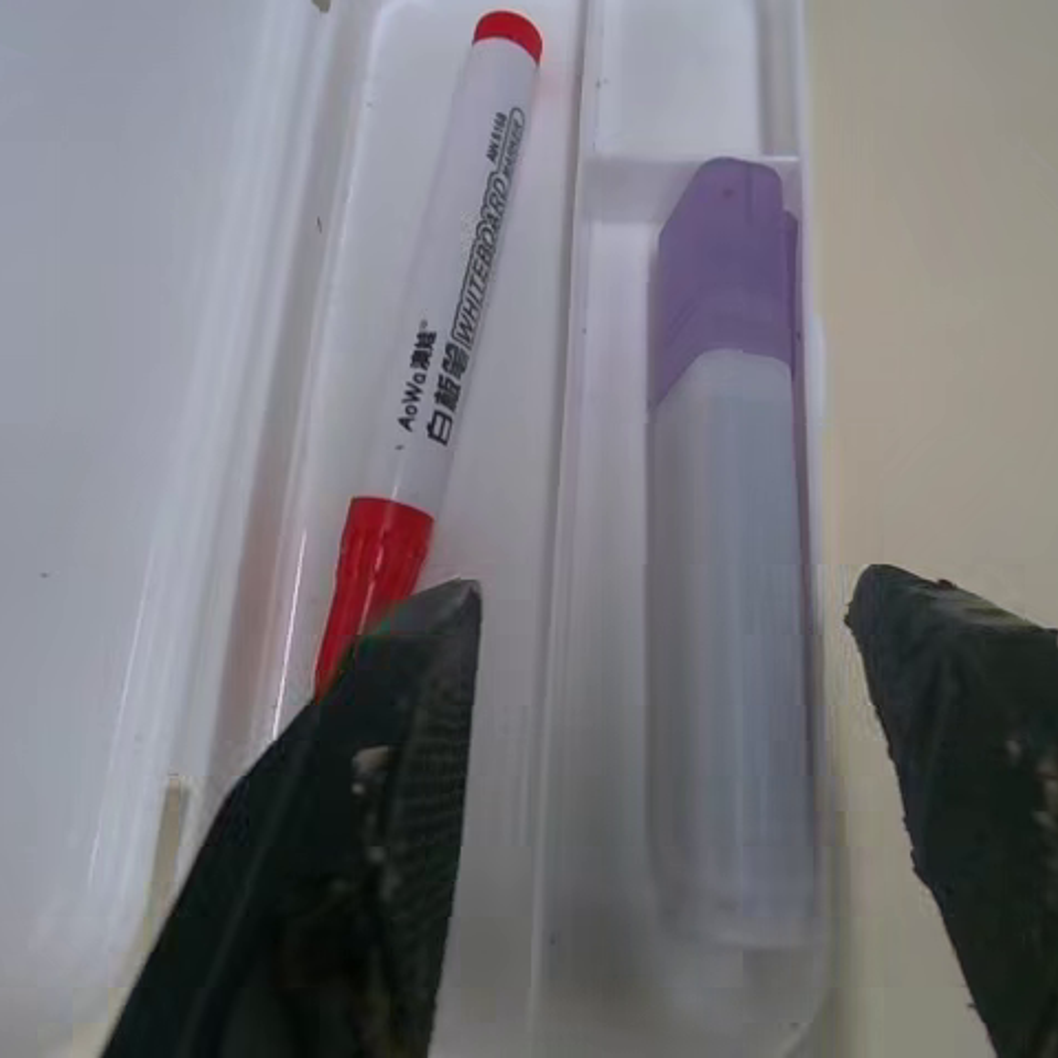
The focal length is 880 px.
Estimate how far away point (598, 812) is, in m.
0.13
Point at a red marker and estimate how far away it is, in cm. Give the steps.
Pixel: (389, 527)
Opposite edges: (395, 345), (474, 365)
Apparent size = sqrt((474 - 395)^2 + (365 - 345)^2) = 81 px
Real size ≈ 1.3 cm
Distance = focal length * real size / apparent size = 880 * 1.3 / 81 = 14.1 cm
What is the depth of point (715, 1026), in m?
0.12
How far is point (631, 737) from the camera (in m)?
0.14
